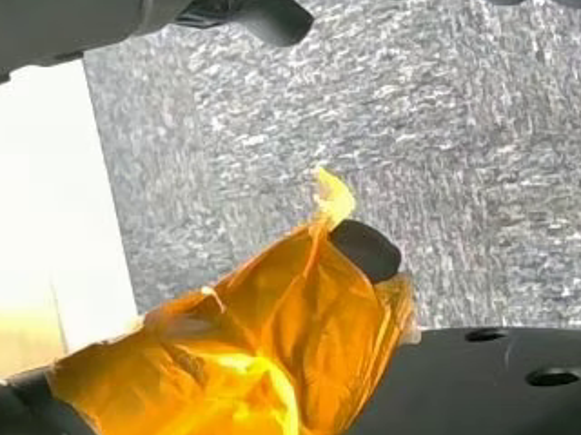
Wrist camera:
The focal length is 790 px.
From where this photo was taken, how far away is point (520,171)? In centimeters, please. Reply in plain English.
The depth of point (520,171) is 77.4 cm.
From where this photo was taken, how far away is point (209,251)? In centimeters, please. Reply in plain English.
The depth of point (209,251) is 123.3 cm.
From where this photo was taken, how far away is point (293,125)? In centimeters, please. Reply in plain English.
The depth of point (293,125) is 103.2 cm.
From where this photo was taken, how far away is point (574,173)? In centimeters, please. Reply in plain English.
The depth of point (574,173) is 72.6 cm.
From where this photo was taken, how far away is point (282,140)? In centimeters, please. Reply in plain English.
The depth of point (282,140) is 105.4 cm.
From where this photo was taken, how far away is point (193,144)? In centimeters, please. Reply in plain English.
The depth of point (193,144) is 121.2 cm.
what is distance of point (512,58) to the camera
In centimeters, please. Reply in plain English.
Point (512,58) lies at roughly 75.4 cm from the camera.
